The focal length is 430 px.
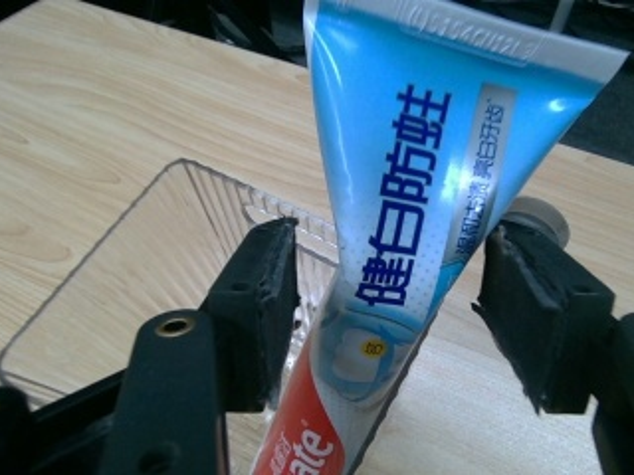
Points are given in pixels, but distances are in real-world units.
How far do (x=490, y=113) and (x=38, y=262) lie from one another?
301 millimetres

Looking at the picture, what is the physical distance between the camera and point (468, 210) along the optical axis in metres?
0.08

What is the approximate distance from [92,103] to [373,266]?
37.7 cm

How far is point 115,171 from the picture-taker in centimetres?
33.1

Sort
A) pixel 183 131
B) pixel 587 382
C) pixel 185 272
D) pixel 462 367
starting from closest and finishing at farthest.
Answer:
pixel 587 382, pixel 185 272, pixel 462 367, pixel 183 131

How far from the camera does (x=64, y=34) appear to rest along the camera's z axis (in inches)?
17.59

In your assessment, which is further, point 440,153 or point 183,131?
point 183,131

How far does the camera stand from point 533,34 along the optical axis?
0.07m

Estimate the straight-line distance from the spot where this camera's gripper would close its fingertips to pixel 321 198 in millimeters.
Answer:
190

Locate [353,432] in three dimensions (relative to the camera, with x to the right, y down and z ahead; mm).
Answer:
(10, 50, 110)

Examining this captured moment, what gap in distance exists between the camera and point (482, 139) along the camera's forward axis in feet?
0.26

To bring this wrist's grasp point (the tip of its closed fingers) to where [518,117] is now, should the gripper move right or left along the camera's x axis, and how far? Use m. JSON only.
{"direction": "right", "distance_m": 0.019}

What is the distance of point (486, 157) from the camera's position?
8.0 cm

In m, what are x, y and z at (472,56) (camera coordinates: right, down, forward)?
(0.028, -0.033, 0.076)

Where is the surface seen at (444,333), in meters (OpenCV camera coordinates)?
(0.071, 0.053, 0.233)

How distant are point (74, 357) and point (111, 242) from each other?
0.140 ft

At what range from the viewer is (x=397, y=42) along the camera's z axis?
0.248 ft

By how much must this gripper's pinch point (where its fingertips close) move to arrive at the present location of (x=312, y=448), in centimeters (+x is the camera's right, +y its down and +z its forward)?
(-2.0, 5.2, 0.8)

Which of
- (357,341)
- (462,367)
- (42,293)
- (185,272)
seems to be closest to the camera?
(357,341)

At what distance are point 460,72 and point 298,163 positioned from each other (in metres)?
0.25

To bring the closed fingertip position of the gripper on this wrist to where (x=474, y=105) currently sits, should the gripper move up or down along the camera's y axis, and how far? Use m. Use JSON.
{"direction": "up", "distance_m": 0.031}

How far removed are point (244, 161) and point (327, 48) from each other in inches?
10.04

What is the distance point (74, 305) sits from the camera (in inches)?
5.98

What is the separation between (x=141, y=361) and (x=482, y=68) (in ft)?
0.24

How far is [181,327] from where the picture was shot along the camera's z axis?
72 millimetres

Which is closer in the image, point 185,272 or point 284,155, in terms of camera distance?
point 185,272
